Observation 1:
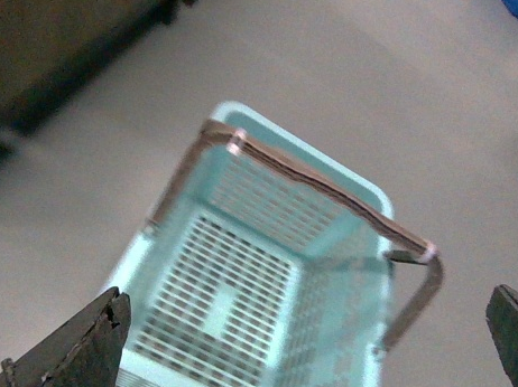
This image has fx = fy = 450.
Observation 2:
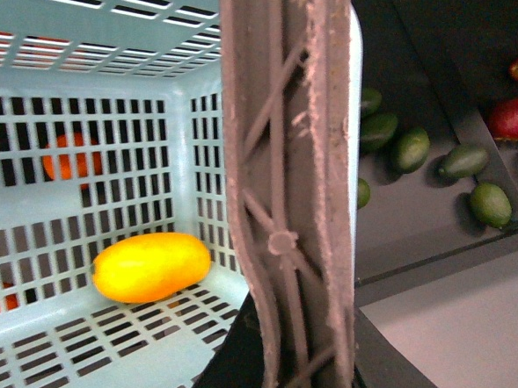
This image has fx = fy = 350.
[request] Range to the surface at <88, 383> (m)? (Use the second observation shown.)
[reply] Approximately 0.230m
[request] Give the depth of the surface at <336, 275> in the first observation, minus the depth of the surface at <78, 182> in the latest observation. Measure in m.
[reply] 0.363m
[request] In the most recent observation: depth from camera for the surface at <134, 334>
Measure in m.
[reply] Approximately 0.278m
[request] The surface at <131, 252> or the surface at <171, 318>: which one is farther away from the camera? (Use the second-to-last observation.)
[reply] The surface at <171, 318>
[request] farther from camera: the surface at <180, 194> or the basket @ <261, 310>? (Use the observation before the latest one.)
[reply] The basket @ <261, 310>
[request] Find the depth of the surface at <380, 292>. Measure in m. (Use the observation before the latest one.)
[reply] Approximately 0.532m
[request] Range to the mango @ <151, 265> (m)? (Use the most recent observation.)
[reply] Approximately 0.292m
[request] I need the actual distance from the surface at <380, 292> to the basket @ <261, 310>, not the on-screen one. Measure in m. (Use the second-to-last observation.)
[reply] Approximately 0.218m
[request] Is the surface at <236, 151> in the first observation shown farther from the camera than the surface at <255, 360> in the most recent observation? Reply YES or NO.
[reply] YES
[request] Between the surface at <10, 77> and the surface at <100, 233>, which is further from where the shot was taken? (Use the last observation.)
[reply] The surface at <100, 233>
